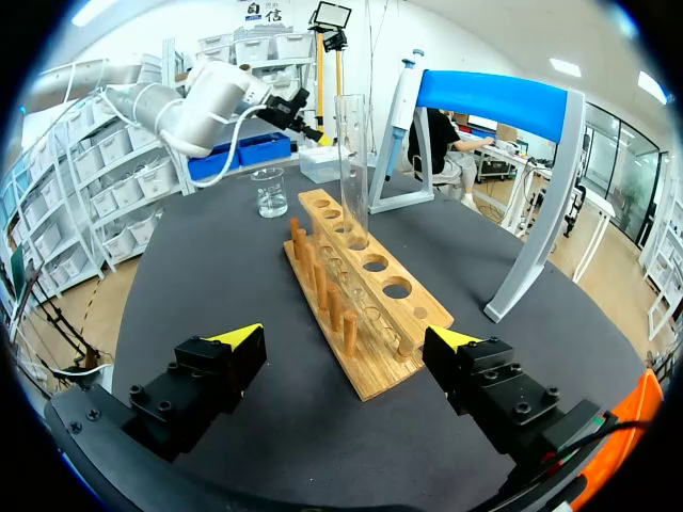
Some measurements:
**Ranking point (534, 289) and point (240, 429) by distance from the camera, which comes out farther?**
Point (534, 289).

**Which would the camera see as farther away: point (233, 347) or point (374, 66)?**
Point (374, 66).

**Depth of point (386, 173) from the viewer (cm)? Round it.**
Approx. 36 centimetres.

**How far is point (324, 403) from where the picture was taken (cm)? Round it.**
Approx. 16 centimetres.

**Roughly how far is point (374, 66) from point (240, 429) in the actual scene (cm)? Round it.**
Approx. 289 centimetres.

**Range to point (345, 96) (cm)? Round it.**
Approx. 12 centimetres.

